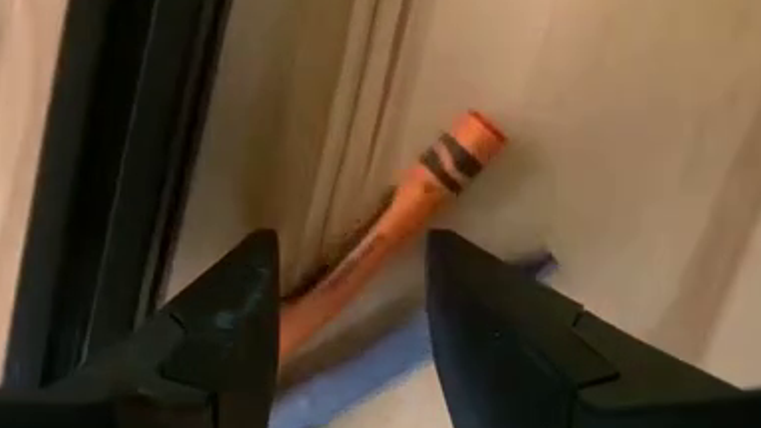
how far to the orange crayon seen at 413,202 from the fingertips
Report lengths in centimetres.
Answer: 1.4 cm
